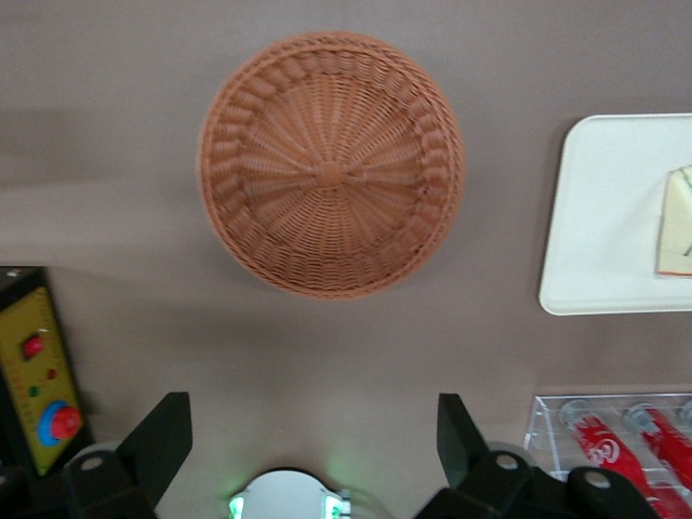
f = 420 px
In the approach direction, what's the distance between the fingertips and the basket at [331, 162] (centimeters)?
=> 35.9 centimeters
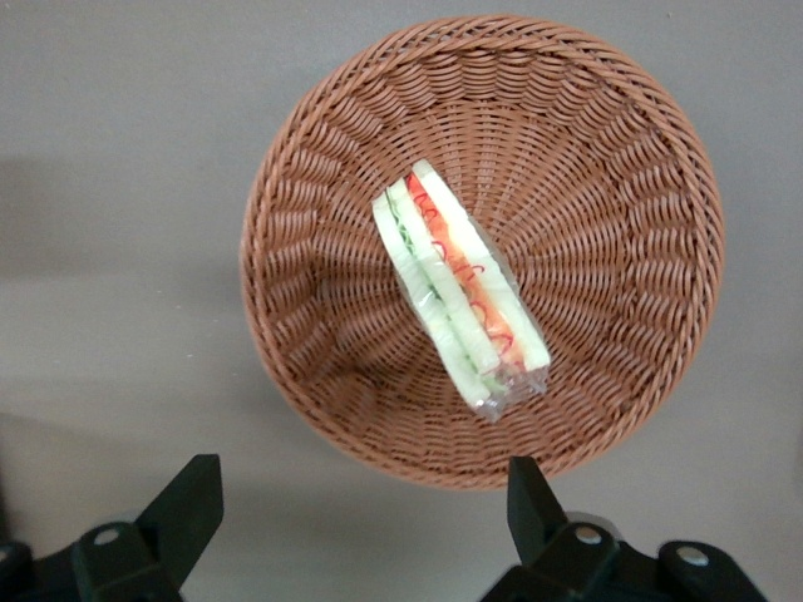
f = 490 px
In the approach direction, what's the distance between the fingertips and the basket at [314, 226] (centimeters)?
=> 18.4 centimeters
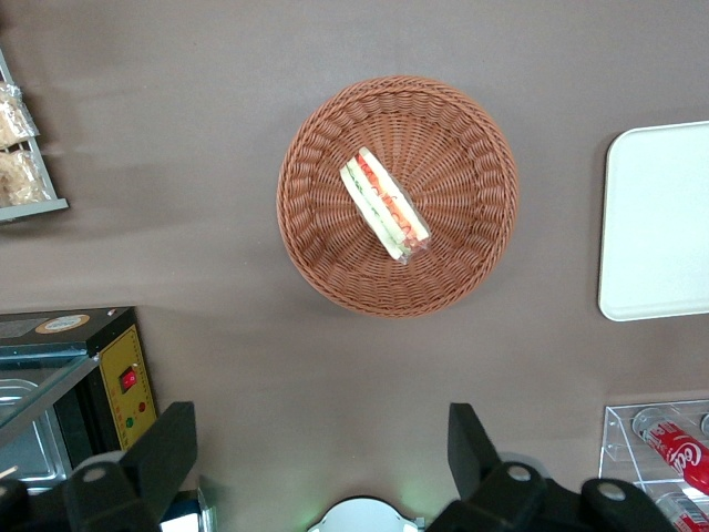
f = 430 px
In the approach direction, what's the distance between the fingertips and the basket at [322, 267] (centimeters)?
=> 40.8 centimeters
